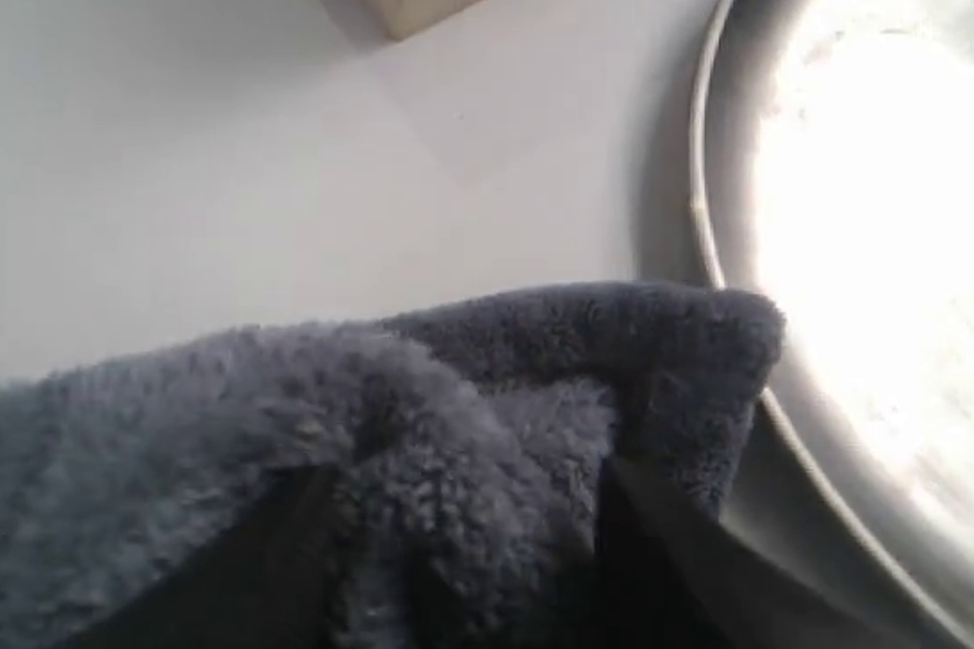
horizontal and vertical gripper correction for the plate at 892,205: 10 cm to the right and 2 cm up
depth at the plate at 892,205: 22 cm
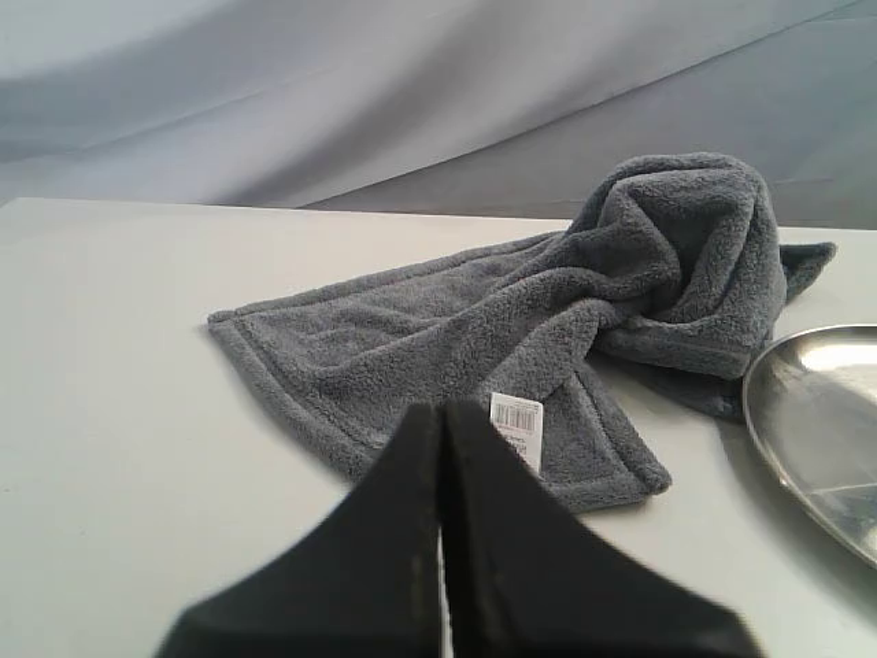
depth at the white tag at 517,418: 40 cm
